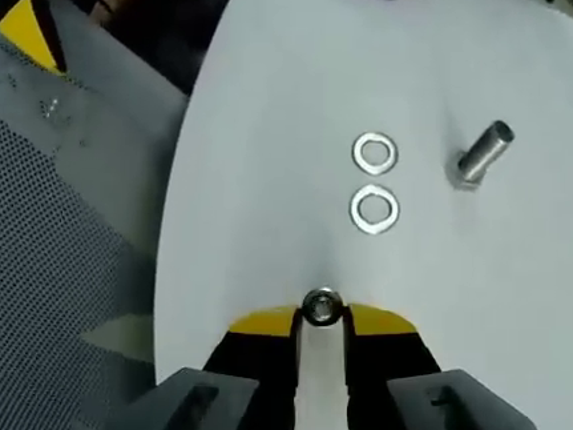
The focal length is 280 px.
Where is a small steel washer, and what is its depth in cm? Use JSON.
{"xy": [371, 136], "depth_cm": 22.1}
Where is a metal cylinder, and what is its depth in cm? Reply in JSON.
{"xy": [496, 139], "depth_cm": 14.4}
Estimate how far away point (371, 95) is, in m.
0.238
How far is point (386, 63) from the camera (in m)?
0.252
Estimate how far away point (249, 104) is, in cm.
24.1
